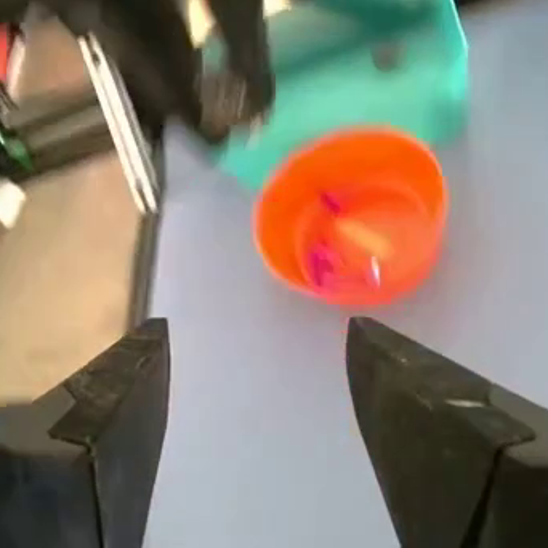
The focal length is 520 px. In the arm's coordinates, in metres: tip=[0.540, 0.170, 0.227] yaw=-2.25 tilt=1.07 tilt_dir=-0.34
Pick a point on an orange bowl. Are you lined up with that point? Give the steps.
Orange bowl: at (351, 202)
Going straight down, the gripper lands at: (447, 506)
Gap right in the image ≈ -0.013 m
Gap up in the image ≈ 0.194 m
Image right, in the arm's axes = (cos(yaw), sin(yaw)) = (cos(-2.25), sin(-2.25)) = (-0.628, -0.778)
Image up, in the arm's axes = (-sin(yaw), cos(yaw)) = (0.778, -0.628)
Move = gap right × image right + gap up × image up = -0.013 × (-0.628, -0.778) + 0.194 × (0.778, -0.628) = (0.159, -0.112) m
Goal = tip + move = (0.540, 0.170) + (0.159, -0.112) = (0.699, 0.058) m
Length of the move = √(0.159² + (-0.112)²) = 0.194 m
Lined up (within 0.02 m)? 0.194 ≥ 0.02, so no
